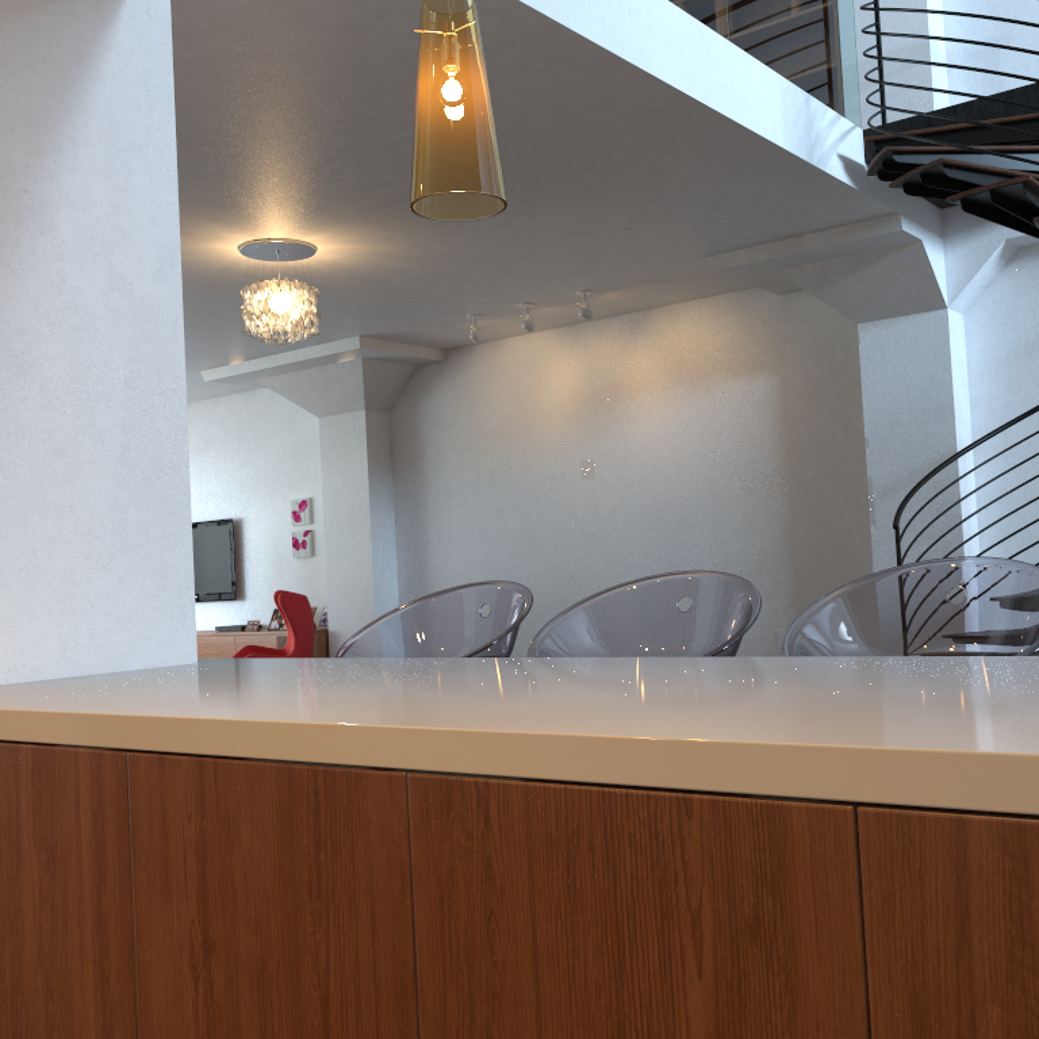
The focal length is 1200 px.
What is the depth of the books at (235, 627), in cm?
1177.1
